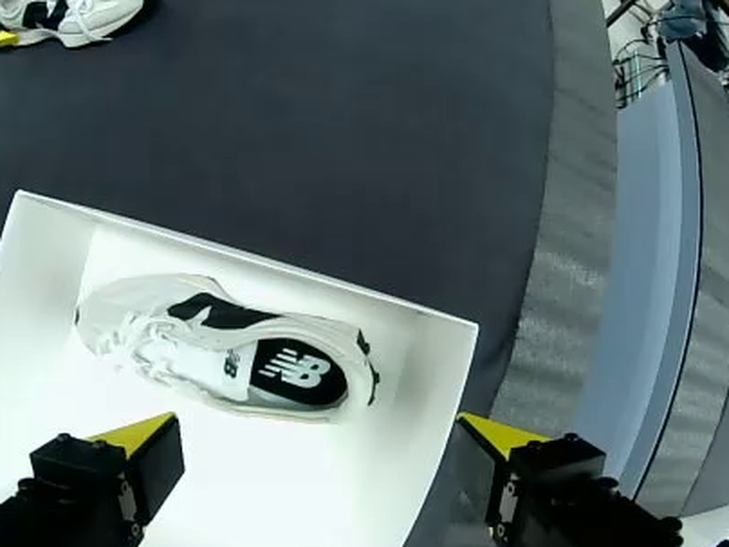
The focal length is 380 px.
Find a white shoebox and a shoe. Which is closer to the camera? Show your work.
White shoebox: at (280, 529), depth: about 36.2 cm
Shoe: at (175, 329), depth: about 29.0 cm
Comparison: 29.0 < 36.2
Closer to the camera: shoe
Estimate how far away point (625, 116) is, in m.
0.408
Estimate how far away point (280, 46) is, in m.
0.391
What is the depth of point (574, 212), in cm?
38.7
